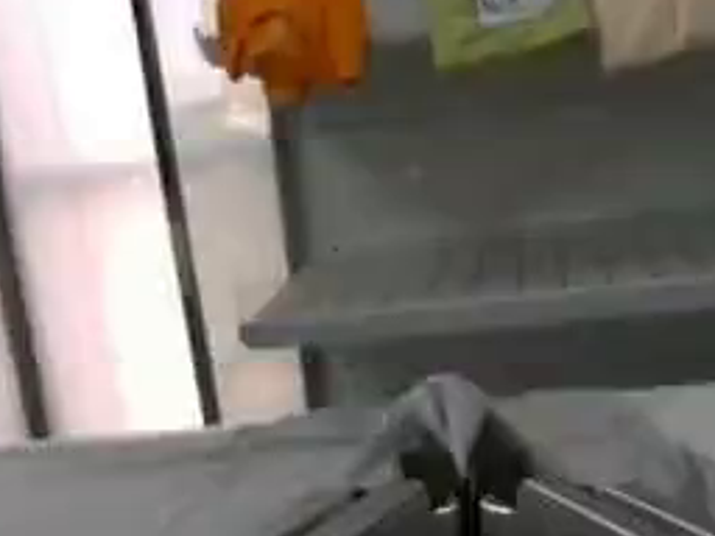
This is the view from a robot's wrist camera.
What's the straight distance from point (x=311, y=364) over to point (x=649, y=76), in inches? They're about 28.2 inches apart.
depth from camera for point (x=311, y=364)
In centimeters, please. Somewhere near 156.2 centimeters.
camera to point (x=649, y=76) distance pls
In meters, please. Roughly 1.410 meters from the viewpoint.
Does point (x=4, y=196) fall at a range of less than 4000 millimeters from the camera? yes
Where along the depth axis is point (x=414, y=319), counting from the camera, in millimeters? Roughly 1153 millimeters from the viewpoint.
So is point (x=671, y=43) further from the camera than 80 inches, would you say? no
